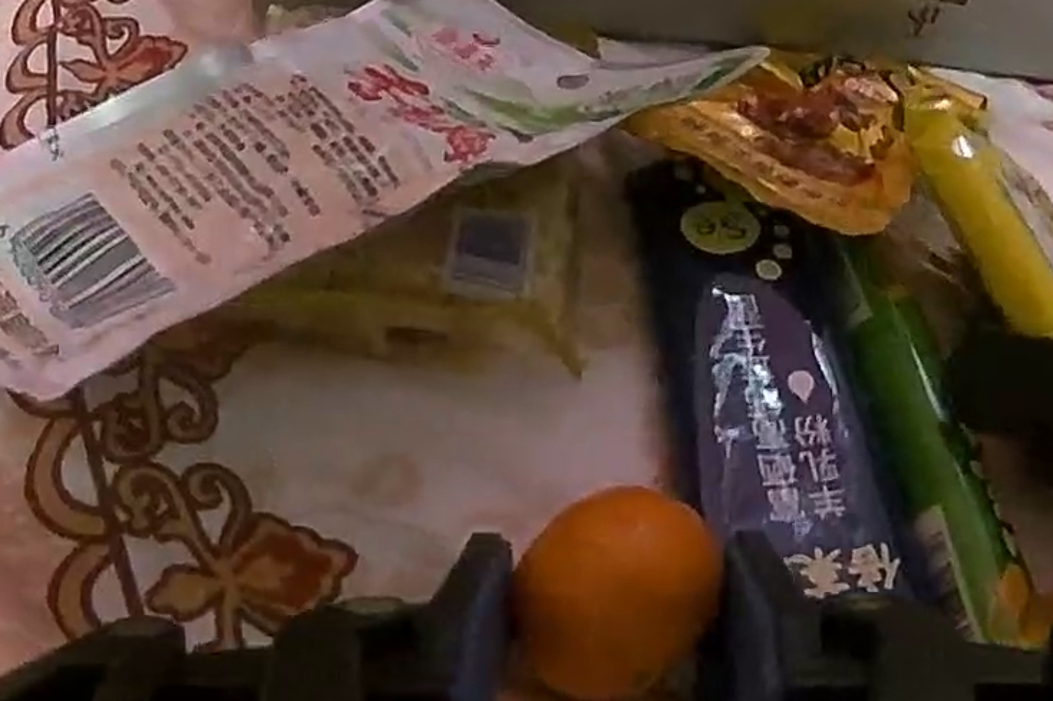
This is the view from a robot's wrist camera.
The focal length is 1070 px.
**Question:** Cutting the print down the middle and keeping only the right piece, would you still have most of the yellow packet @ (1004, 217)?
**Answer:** yes

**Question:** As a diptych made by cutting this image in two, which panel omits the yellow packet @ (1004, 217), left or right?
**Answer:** left

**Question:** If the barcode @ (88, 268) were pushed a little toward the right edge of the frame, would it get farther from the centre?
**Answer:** no

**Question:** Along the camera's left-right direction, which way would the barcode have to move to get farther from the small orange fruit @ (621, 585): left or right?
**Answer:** left

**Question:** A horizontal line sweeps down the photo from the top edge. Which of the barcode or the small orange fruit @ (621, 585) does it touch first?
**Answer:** the barcode

